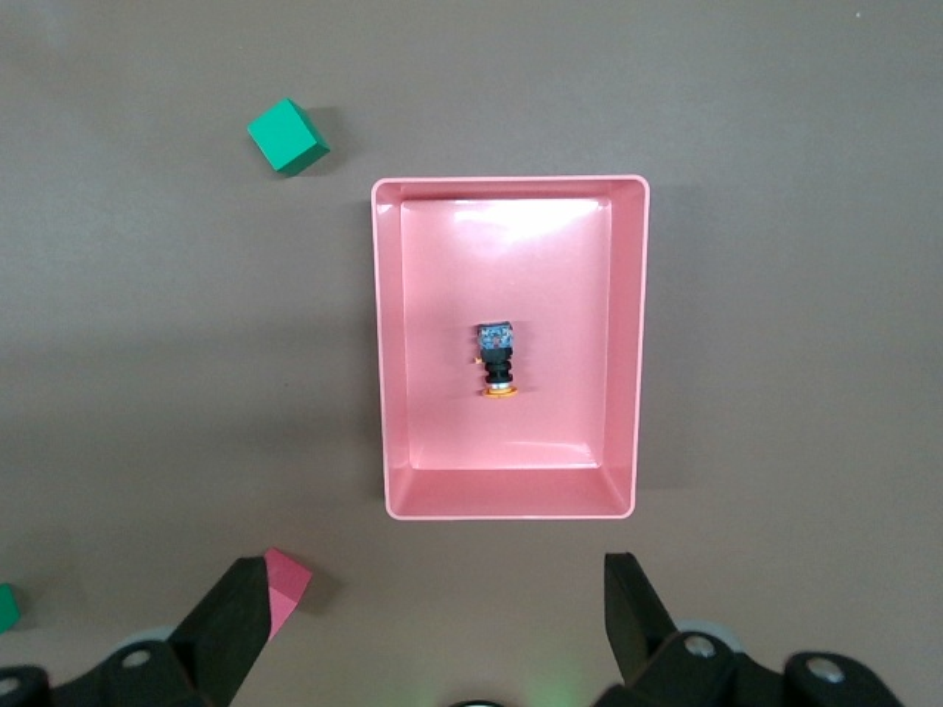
Which way, left or right, should the pink tray seen at x=541, y=254 be dragged across the image to reach the green cube seen at x=286, y=136?
a: left b: right
Answer: a
To bring the green cube seen at x=286, y=136 over to the pink tray seen at x=541, y=254, does the robot need to move it down or up in the image?
a: down b: up
Answer: a
From what you can see, is the green cube seen at x=286, y=136 too wide to fit between fingers opened to 0.08 m?
a: Yes b: No
Answer: b
